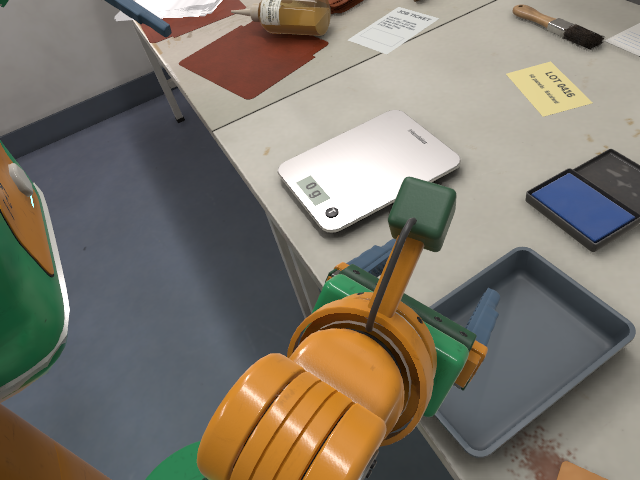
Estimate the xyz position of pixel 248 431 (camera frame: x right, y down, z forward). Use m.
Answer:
(-0.023, 0.063, 0.173)

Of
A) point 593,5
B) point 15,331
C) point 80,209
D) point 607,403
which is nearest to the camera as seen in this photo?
point 15,331

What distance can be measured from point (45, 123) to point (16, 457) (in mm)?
2082

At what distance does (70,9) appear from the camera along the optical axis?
212.7 centimetres

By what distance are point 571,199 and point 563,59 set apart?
0.337 metres

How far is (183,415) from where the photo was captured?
1.391 metres

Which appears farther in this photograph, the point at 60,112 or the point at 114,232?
the point at 60,112

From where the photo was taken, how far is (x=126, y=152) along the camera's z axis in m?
2.249

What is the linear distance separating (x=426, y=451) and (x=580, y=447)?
0.807 metres

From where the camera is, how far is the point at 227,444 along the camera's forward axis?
0.571 ft

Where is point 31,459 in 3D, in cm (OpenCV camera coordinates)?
(-34.9, 26.6, 63.8)

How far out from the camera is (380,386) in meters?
0.211

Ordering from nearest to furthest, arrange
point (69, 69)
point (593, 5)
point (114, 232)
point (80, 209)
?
point (593, 5), point (114, 232), point (80, 209), point (69, 69)

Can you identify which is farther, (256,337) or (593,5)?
(256,337)

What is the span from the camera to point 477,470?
47.4 cm

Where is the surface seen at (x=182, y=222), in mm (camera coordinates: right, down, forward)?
(-493, -63, 1891)

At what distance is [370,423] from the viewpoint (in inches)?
7.12

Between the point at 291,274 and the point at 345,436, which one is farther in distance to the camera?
the point at 291,274

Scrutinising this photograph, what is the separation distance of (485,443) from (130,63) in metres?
2.345

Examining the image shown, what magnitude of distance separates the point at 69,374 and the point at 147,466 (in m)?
0.415

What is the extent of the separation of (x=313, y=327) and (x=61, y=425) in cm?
145.2

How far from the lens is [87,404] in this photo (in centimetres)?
146.6

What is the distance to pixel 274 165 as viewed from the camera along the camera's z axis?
81.3 centimetres
